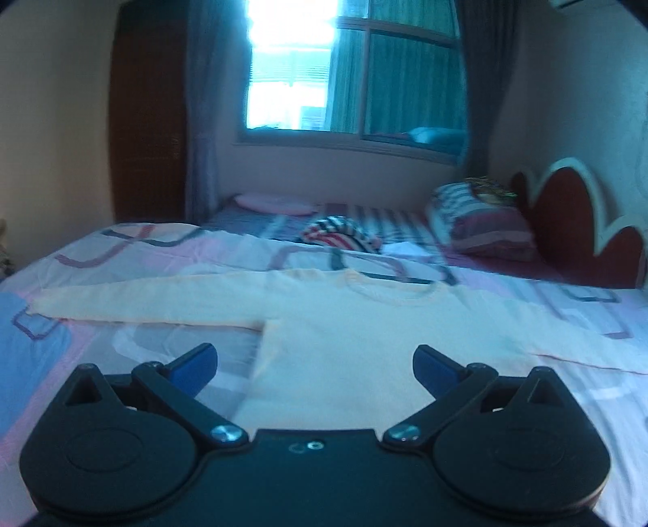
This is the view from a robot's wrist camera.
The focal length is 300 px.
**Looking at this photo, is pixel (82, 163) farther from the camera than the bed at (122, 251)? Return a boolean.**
True

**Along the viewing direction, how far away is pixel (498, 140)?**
~1.69 metres.

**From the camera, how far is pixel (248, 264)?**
~0.54 metres.

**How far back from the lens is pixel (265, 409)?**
~0.26 metres.

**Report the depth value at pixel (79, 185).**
~1.82 metres.

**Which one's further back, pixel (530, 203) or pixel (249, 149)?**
Pixel (249, 149).

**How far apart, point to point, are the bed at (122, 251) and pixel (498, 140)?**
~2.23 metres.

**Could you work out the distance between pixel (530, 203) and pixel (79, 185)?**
~3.32 metres.

